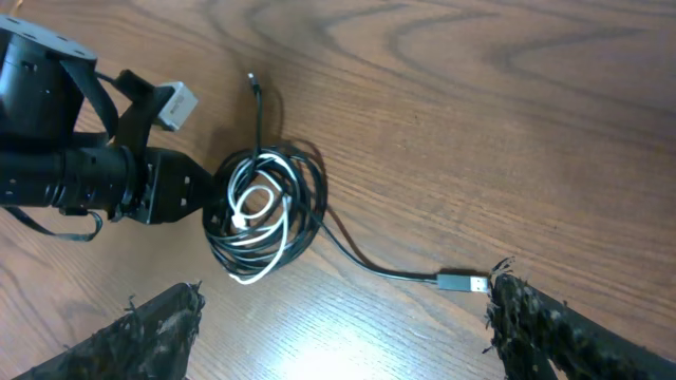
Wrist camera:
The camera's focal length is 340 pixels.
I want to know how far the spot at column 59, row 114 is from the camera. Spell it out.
twenty-three centimetres
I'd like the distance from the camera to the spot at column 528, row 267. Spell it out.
twenty-seven centimetres
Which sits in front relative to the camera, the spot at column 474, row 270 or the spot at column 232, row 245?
the spot at column 474, row 270
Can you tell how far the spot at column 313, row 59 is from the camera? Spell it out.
thirty-nine centimetres
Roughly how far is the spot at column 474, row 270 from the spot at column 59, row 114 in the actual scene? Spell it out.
thirty-three centimetres
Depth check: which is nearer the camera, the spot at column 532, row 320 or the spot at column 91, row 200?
the spot at column 532, row 320
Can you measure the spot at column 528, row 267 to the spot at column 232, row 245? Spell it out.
twenty-eight centimetres
